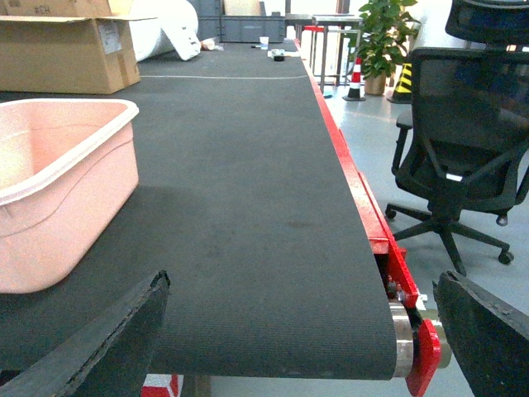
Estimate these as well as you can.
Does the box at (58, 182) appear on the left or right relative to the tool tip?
left
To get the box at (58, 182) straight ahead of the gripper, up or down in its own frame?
down
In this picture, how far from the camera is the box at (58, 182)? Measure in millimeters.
350 millimeters
